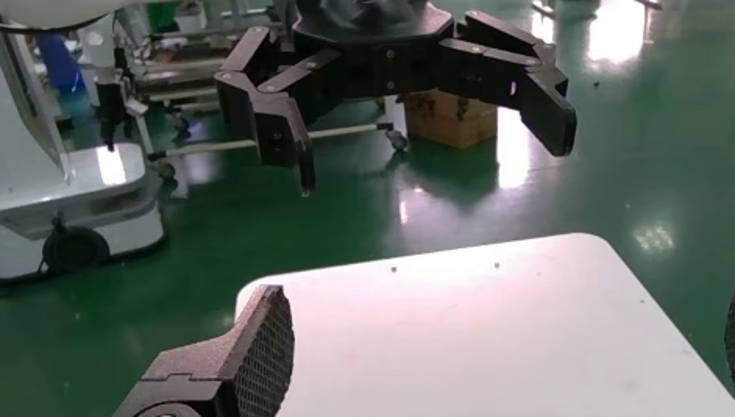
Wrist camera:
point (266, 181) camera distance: 10.7 feet.
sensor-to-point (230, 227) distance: 9.5 feet.
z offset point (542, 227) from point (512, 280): 5.4 feet.
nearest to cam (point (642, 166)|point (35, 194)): Point (35, 194).
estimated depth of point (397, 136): 11.2 feet.
